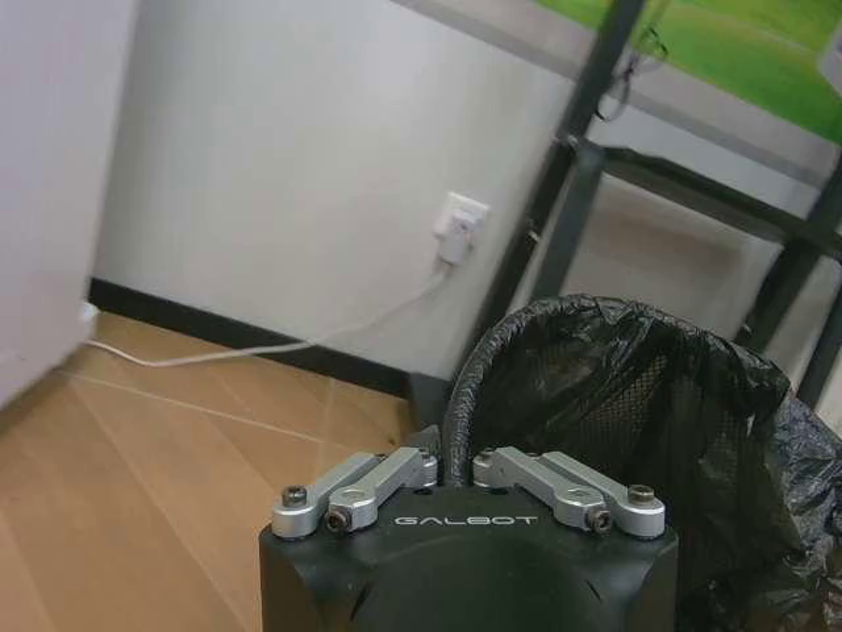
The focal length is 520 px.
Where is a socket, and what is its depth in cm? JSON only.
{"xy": [459, 220], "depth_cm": 96.8}
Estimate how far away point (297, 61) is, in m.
0.870
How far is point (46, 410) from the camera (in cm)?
69.2
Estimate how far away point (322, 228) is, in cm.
97.2
